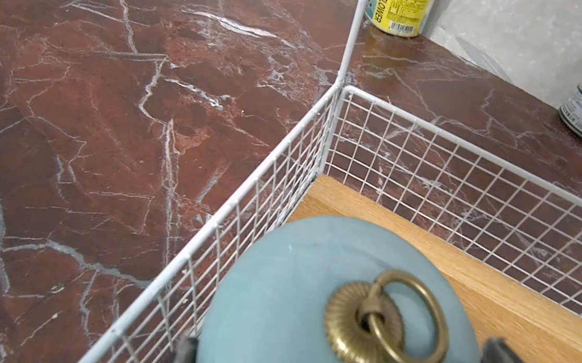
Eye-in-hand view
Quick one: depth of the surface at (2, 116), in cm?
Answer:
The depth is 26.0 centimetres.
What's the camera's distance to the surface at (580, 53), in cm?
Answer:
About 35.6 centimetres.
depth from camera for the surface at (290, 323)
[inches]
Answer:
I'd say 3.6 inches.
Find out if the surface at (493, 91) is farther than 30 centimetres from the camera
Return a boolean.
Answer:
True
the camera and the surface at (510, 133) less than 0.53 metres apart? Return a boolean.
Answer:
True
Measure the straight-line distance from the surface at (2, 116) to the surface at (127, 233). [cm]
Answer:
12.6 centimetres
